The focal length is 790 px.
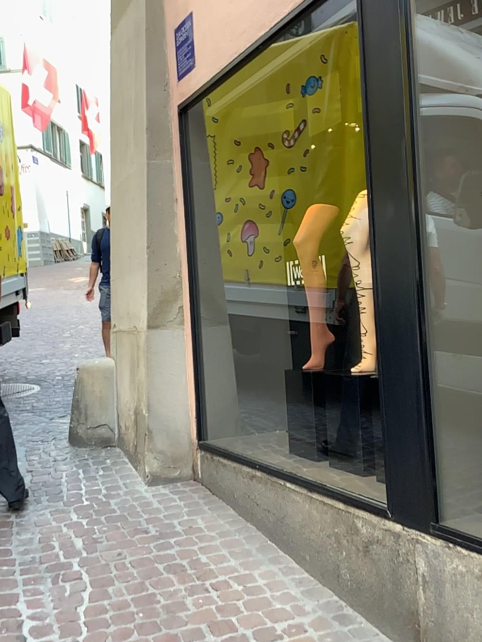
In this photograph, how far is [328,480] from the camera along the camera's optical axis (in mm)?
3013

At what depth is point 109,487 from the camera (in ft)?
13.4

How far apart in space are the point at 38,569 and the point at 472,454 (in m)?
1.77

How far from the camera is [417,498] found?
2422 mm

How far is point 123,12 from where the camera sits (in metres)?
4.32

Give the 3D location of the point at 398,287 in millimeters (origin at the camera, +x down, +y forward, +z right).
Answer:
(-102, 2381, 474)

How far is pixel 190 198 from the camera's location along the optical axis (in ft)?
13.9

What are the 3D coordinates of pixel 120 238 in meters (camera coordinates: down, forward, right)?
(-0.47, 4.50, -0.69)

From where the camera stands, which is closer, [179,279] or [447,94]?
[447,94]

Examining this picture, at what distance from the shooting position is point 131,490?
4036 millimetres

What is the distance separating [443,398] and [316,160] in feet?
6.17

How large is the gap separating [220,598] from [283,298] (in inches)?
71.4

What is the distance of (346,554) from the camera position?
280cm

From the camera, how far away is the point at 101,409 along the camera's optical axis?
4.72 m

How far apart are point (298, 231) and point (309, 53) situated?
0.78 metres

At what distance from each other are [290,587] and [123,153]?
2548 mm

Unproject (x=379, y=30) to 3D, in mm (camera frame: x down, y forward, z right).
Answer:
(-892, 2427, 428)

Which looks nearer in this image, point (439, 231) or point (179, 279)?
point (439, 231)

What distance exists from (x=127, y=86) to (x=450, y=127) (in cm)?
235

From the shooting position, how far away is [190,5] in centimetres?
393
